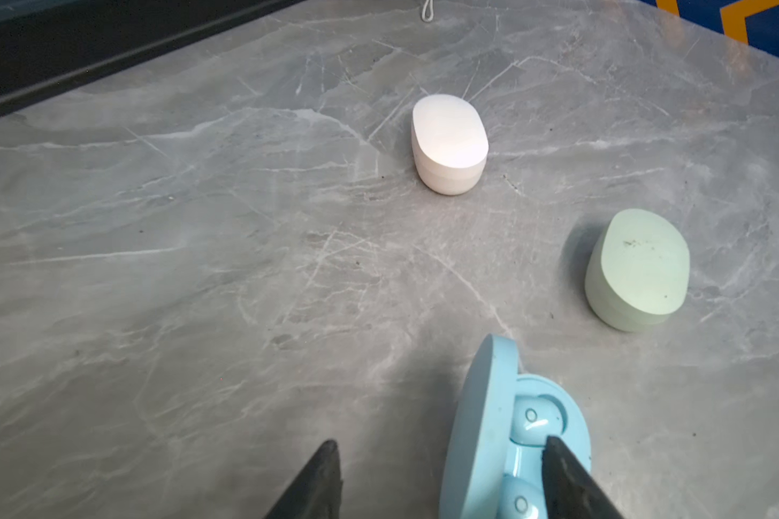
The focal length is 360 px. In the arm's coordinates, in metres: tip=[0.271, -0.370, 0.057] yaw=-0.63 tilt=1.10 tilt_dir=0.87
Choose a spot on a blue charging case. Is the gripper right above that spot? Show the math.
Blue charging case: at (485, 456)
Spot straight below the gripper: (422, 481)
Offset right in the picture: about 0.012 m
Offset up in the picture: about 0.000 m
Picture right, in the arm's axes = (cos(yaw), sin(yaw)) = (cos(-0.63), sin(-0.63)) = (0.808, -0.589)
Picture up, in the arm's axes = (-sin(yaw), cos(yaw)) = (0.589, 0.808)
Move = offset right * picture right + offset up * picture up = 0.012 * (0.808, -0.589) + 0.000 * (0.589, 0.808) = (0.010, -0.007) m
New position = tip + move = (0.271, -0.370) + (0.010, -0.007) = (0.281, -0.377) m
Distance to move = sqrt(0.010^2 + (-0.007)^2) = 0.012 m
Lined up (within 0.02 m)? 0.012 < 0.02, so yes
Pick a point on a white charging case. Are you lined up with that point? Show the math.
White charging case: at (449, 135)
Spot straight below the gripper: (422, 481)
Offset right in the picture: about 0.009 m
Offset up in the picture: about 0.149 m
Picture right, in the arm's axes = (cos(yaw), sin(yaw)) = (cos(-0.63), sin(-0.63)) = (0.808, -0.589)
Picture up, in the arm's axes = (-sin(yaw), cos(yaw)) = (0.589, 0.808)
Move = offset right * picture right + offset up * picture up = 0.009 * (0.808, -0.589) + 0.149 * (0.589, 0.808) = (0.095, 0.115) m
New position = tip + move = (0.271, -0.370) + (0.095, 0.115) = (0.366, -0.255) m
Distance to move = sqrt(0.095^2 + 0.115^2) = 0.149 m
Lined up (within 0.02 m)? 0.149 >= 0.02, so no
